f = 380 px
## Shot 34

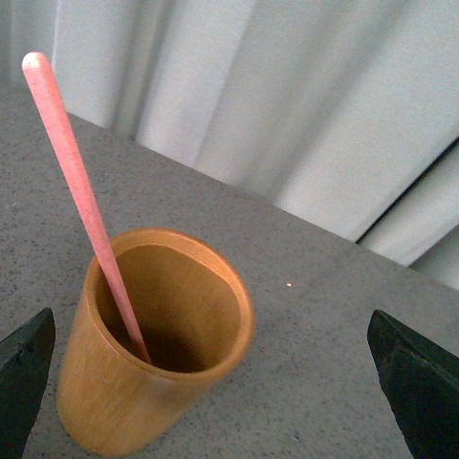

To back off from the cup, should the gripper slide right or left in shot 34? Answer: right
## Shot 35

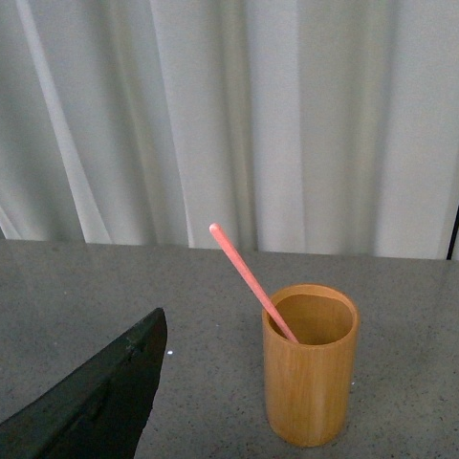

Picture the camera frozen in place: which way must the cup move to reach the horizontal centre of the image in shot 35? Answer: left
